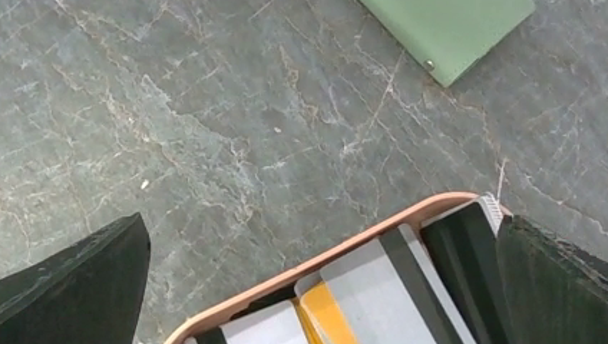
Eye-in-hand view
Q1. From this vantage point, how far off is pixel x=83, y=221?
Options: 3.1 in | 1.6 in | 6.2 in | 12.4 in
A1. 12.4 in

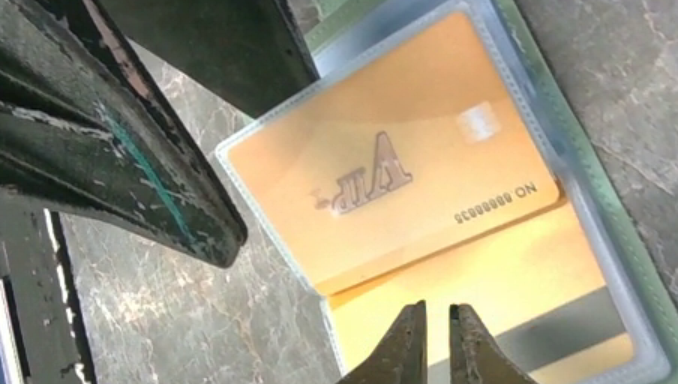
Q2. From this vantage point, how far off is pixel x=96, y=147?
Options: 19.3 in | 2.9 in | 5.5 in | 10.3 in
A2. 5.5 in

